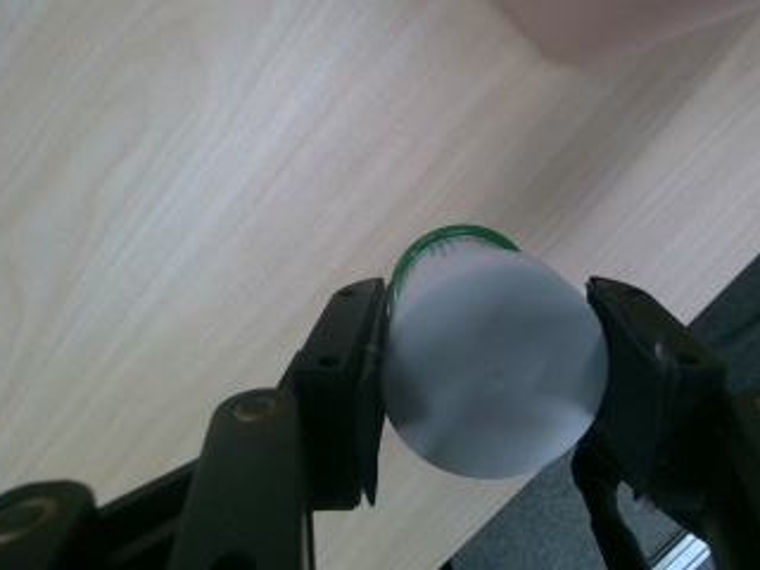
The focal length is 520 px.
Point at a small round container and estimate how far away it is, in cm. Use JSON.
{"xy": [495, 374], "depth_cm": 8.8}
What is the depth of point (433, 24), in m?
0.21
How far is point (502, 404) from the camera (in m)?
0.09
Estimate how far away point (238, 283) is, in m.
0.23
